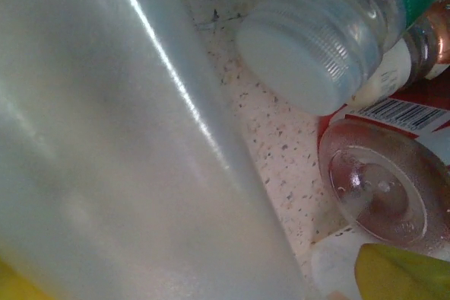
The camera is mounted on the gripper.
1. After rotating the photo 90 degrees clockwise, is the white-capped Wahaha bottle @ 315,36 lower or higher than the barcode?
higher
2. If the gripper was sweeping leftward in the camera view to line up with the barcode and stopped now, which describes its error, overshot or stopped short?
overshot
